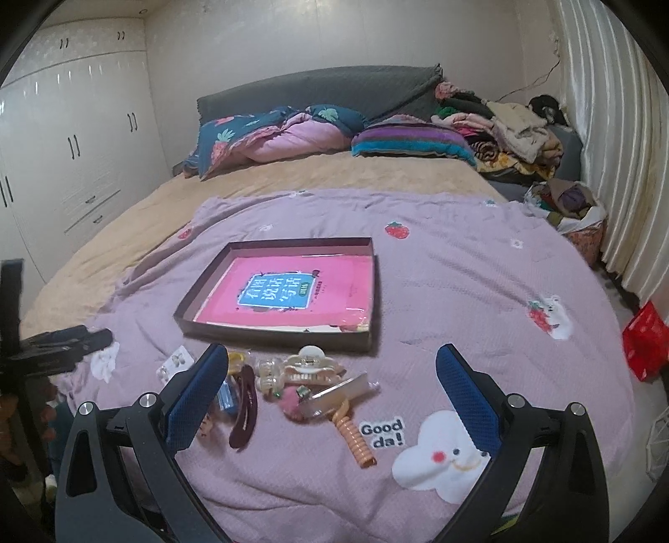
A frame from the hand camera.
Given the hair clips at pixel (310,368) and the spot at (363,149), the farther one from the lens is the spot at (363,149).
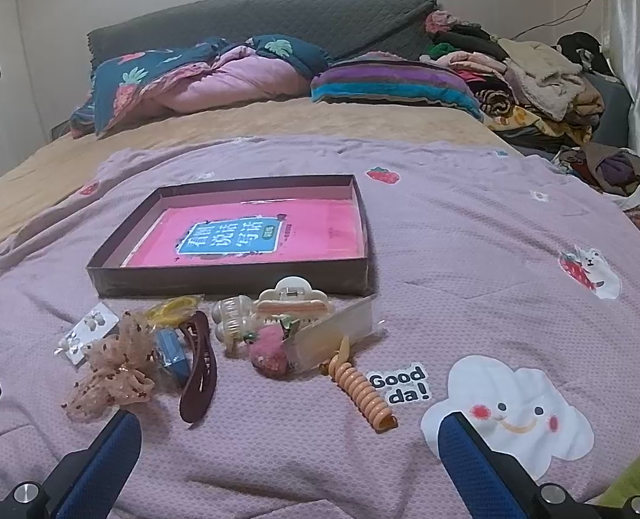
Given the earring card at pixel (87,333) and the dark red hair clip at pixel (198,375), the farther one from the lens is the earring card.
